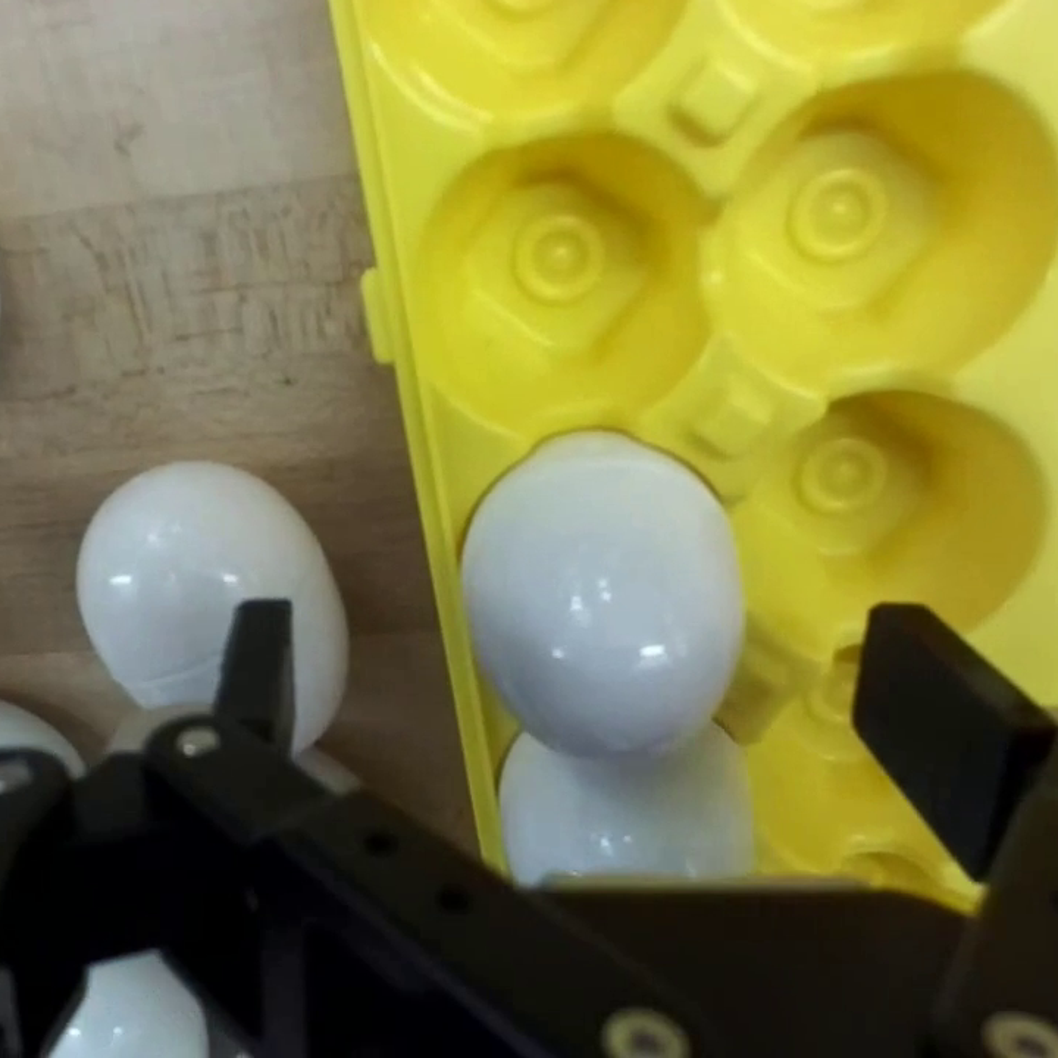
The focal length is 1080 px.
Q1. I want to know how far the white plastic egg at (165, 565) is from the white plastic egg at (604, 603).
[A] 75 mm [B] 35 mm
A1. [A]

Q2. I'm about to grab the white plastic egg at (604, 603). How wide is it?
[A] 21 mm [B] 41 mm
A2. [B]

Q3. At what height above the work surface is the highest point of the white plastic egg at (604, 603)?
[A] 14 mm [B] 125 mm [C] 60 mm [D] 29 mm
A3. [C]

